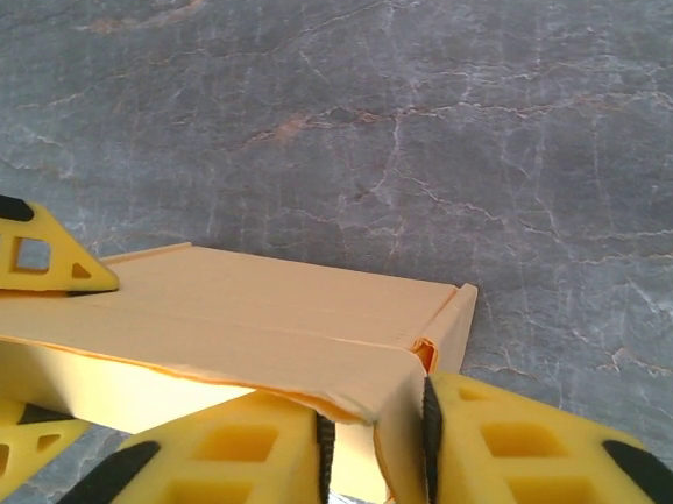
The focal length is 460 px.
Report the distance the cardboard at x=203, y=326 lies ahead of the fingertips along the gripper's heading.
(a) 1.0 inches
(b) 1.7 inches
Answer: a
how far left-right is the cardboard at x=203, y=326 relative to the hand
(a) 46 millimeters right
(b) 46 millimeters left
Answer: b
